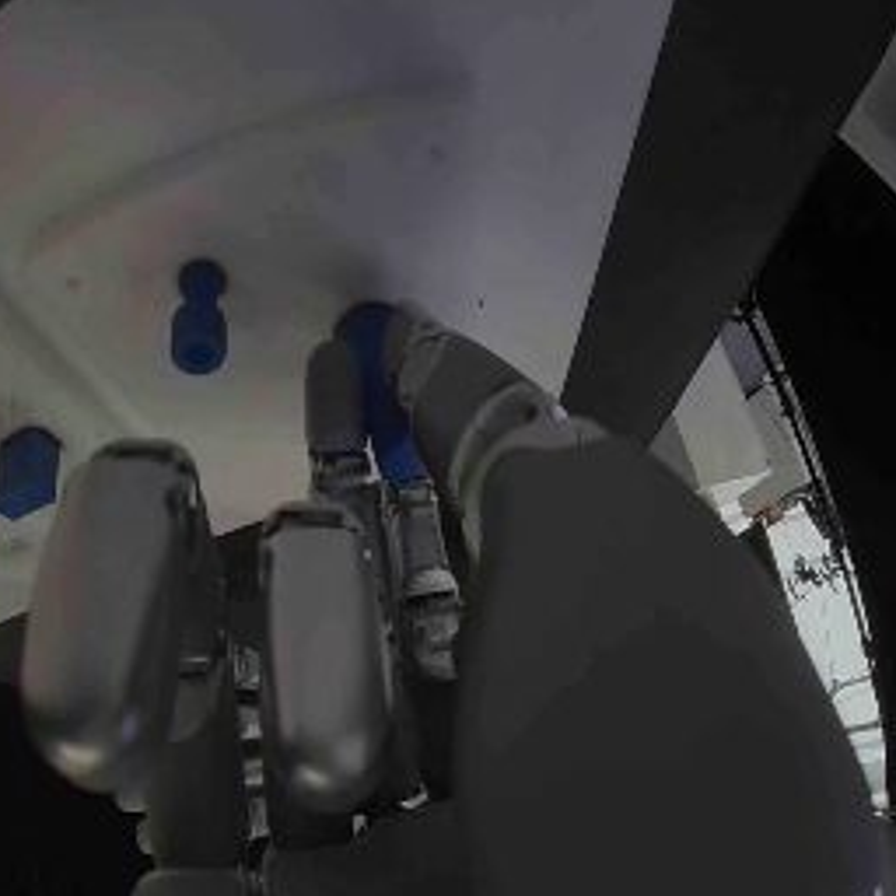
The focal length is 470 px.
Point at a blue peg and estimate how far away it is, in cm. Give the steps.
Location: (197, 309)
Endpoints: (197, 260), (197, 376)
Apparent size = 376 − 260 = 116 px
True size ≈ 2.4 cm
Distance = focal length × true size / apparent size = 470 × 2.4 / 116 = 9.7 cm
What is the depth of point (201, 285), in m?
0.092
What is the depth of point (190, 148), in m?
0.074
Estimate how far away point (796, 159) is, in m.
0.140
